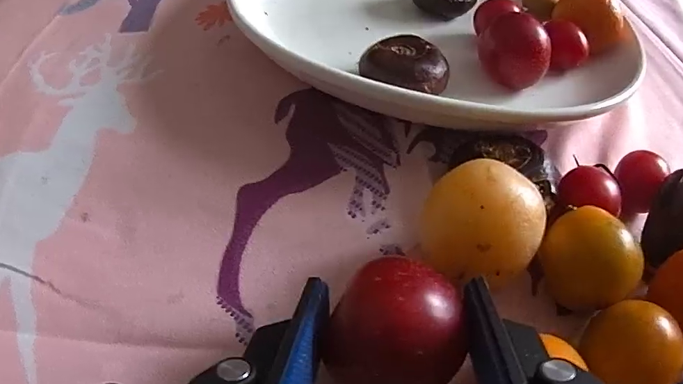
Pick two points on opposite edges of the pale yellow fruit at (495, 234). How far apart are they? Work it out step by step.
True span ≈ 4.0 cm
Edges: (431, 188), (531, 260)
Apparent span = √((531 − 431)² + (260 − 188)²) = 123 px
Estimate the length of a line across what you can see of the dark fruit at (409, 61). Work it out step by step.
True span ≈ 3.9 cm
Edges: (366, 50), (449, 71)
Apparent span = √((449 − 366)² + (71 − 50)²) = 86 px
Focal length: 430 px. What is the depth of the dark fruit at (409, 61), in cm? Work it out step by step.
Distance = focal length × true span / apparent span = 430 × 3.9 / 86 = 19.5 cm
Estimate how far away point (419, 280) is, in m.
0.11
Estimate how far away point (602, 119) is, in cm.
22.4
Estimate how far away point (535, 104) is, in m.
0.21
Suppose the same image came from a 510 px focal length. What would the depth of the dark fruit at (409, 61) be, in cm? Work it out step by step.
Distance = focal length × true span / apparent span = 510 × 3.9 / 86 = 23.1 cm
